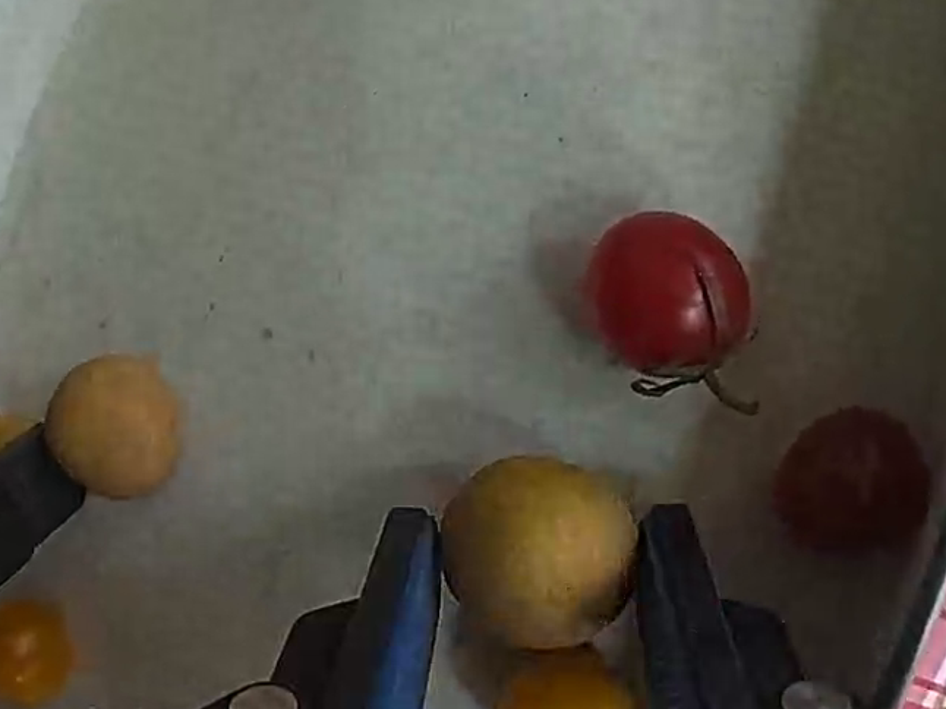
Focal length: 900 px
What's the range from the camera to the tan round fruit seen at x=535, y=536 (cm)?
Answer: 11.0 cm.
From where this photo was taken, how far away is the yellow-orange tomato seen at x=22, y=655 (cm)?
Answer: 14.4 cm, roughly.
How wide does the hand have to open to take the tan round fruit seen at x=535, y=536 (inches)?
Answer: That'd be about 1.0 in.
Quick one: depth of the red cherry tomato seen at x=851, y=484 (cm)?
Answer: It's 10.9 cm away.
